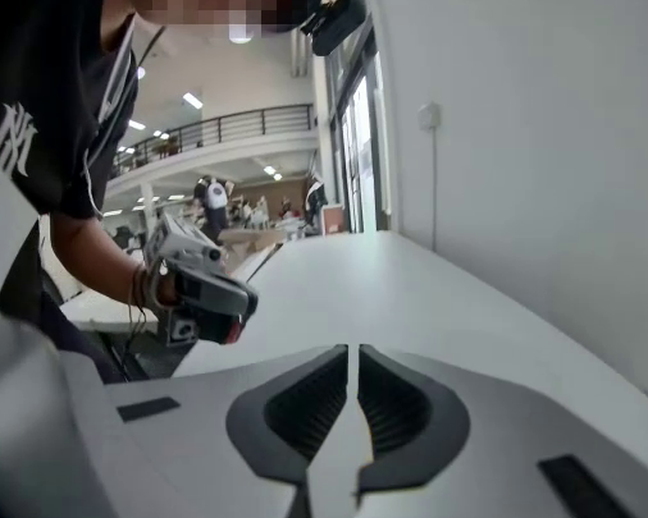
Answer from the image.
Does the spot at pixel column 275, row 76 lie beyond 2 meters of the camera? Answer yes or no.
Yes
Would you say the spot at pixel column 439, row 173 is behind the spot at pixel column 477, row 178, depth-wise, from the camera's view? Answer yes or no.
Yes
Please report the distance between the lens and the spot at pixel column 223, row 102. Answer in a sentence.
Along the camera's viewing axis, the spot at pixel column 223, row 102 is 4.20 meters out.
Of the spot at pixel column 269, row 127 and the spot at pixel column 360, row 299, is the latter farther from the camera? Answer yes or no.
No
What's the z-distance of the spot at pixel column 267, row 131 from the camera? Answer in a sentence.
The spot at pixel column 267, row 131 appears at a camera distance of 4.63 meters.
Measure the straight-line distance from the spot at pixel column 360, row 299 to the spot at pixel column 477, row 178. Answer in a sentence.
Going straight from the spot at pixel column 360, row 299 to the spot at pixel column 477, row 178 covers 0.49 meters.
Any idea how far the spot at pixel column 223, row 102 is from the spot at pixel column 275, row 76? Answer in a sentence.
Going straight from the spot at pixel column 223, row 102 to the spot at pixel column 275, row 76 covers 1.63 meters.
